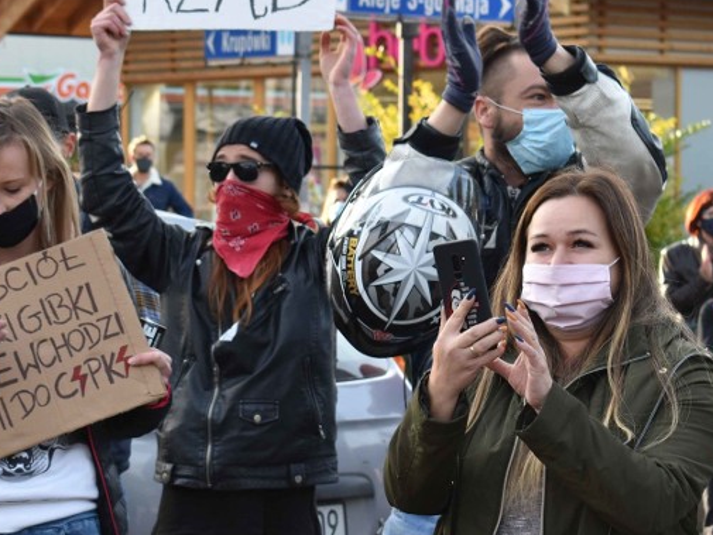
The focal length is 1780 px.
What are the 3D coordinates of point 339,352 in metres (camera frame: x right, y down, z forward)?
(-0.06, 0.31, 6.43)

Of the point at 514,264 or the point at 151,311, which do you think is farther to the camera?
the point at 151,311

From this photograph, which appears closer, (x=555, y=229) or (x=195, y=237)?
(x=555, y=229)

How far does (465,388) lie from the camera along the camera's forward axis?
339 centimetres

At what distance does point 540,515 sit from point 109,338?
1.31 meters

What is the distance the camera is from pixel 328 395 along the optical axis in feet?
16.0

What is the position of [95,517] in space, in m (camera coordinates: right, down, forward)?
(-0.61, 0.59, 4.16)

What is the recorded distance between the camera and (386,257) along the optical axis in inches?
157

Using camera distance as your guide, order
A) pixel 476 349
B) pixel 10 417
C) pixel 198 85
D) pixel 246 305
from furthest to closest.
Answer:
pixel 198 85, pixel 246 305, pixel 10 417, pixel 476 349

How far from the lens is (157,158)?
23162 millimetres

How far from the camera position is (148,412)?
427cm

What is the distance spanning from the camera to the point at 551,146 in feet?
13.7

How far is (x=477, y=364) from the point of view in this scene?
127 inches

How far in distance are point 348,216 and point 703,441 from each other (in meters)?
1.11

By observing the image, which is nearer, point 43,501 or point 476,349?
point 476,349

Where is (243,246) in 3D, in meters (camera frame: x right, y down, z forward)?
(-0.31, -0.06, 4.93)

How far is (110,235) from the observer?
4.99 metres

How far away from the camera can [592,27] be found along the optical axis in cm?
1794

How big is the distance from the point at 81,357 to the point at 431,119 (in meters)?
1.01

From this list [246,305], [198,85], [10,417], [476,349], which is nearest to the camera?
[476,349]

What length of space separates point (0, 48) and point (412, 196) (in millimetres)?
41941

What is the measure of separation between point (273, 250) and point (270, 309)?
0.20m

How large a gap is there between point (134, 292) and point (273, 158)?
0.59 m
